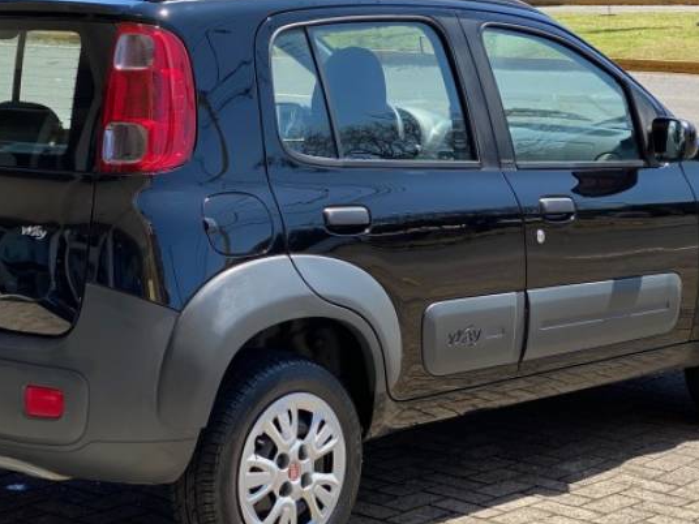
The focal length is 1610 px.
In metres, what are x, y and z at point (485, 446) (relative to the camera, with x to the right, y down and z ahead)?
(0.51, 0.69, 6.11)

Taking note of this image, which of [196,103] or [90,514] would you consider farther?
[90,514]

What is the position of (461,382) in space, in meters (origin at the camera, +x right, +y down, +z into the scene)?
(0.36, 0.39, 5.19)

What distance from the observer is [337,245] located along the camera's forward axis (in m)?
4.72

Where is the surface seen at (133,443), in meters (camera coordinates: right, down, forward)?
(-0.58, 0.49, 4.35)

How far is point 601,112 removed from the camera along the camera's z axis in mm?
5867

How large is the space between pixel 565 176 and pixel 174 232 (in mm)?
1693

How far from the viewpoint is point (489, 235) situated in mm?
5177

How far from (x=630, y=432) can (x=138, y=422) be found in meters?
2.59

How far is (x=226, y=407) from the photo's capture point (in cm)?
447

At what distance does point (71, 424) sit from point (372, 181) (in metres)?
1.20

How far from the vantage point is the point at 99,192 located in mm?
4396

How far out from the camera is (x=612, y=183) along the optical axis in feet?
18.6

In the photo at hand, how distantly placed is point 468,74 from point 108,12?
1.34 metres

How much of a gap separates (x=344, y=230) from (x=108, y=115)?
0.79 m

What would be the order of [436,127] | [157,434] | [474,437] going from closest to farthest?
[157,434]
[436,127]
[474,437]

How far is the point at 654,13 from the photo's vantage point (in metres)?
32.1

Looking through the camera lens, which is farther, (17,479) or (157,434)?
(17,479)

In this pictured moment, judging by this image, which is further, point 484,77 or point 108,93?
point 484,77

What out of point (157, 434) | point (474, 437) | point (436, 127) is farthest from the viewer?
point (474, 437)

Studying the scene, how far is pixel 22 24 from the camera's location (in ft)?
15.7

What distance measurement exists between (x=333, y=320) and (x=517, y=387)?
0.92 meters

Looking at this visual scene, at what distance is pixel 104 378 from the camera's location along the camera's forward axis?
4.33m
